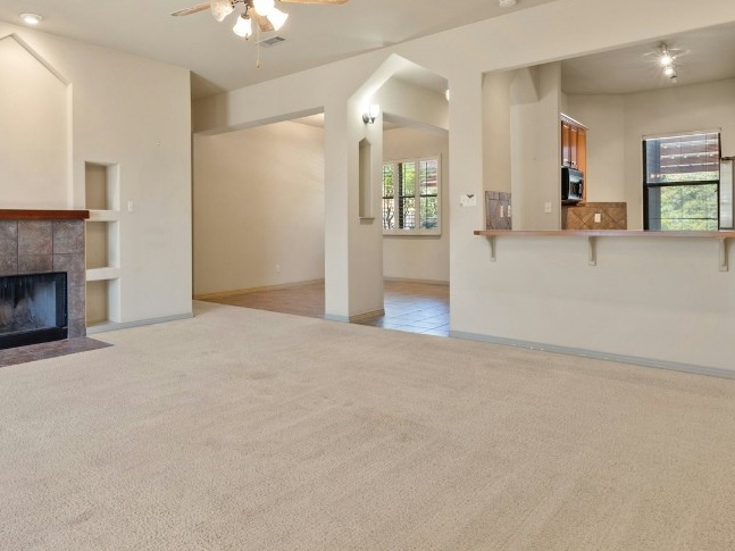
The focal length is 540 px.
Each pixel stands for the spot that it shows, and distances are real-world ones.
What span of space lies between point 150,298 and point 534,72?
17.0 feet

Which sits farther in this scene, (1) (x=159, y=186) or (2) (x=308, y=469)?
(1) (x=159, y=186)

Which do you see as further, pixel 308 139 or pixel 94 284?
pixel 308 139

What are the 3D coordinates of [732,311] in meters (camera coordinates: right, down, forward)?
(2.49, 0.22, 4.51)

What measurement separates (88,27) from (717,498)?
5.55 metres

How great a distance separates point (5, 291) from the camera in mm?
4579

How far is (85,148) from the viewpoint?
16.8 ft

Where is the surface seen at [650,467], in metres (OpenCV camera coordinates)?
(1.21, 0.84, 2.83)

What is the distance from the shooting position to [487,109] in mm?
5841

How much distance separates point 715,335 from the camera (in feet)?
15.0

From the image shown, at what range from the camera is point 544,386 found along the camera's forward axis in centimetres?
404

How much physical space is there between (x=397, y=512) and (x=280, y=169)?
8.08 metres

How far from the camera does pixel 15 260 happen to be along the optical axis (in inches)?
177

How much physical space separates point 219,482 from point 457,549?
972 millimetres

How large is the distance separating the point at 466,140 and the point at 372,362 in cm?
235

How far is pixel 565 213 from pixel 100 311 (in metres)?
5.75

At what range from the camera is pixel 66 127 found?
16.4ft

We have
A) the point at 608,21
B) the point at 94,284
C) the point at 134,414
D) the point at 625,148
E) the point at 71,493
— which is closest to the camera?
the point at 71,493

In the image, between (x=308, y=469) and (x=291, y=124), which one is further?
(x=291, y=124)

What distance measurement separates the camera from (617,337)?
4.91m

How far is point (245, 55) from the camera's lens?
225 inches

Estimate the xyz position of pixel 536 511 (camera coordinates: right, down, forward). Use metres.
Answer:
(0.60, 0.88, 2.32)

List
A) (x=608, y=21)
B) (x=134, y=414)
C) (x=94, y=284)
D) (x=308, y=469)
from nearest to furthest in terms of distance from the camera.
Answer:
(x=308, y=469) → (x=134, y=414) → (x=608, y=21) → (x=94, y=284)
